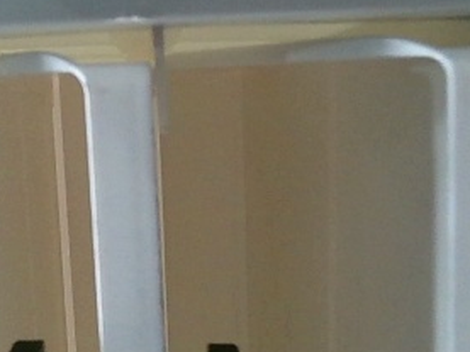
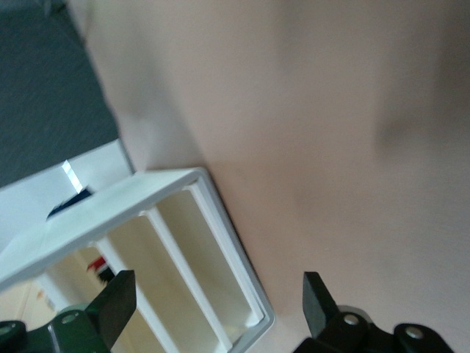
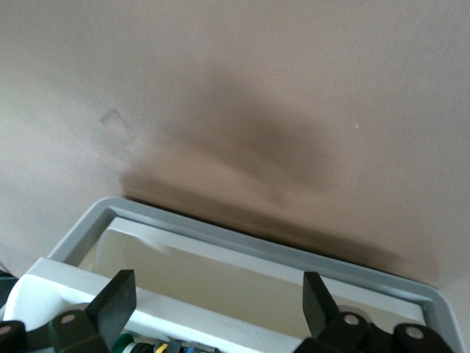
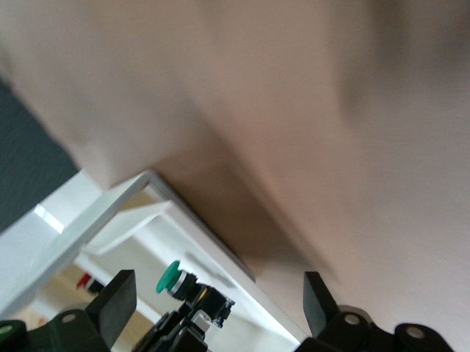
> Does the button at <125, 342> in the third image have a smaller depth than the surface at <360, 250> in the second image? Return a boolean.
true
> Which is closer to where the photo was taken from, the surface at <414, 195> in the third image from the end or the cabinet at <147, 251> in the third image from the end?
the surface at <414, 195> in the third image from the end
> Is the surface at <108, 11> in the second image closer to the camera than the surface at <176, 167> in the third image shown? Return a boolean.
false
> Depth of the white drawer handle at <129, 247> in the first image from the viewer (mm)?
around 115 mm
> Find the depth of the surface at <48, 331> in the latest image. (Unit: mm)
around 100 mm
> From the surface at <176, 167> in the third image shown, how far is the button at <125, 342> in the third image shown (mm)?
around 123 mm
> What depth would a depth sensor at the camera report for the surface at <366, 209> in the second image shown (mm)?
around 202 mm
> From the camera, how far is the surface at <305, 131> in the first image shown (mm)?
around 251 mm
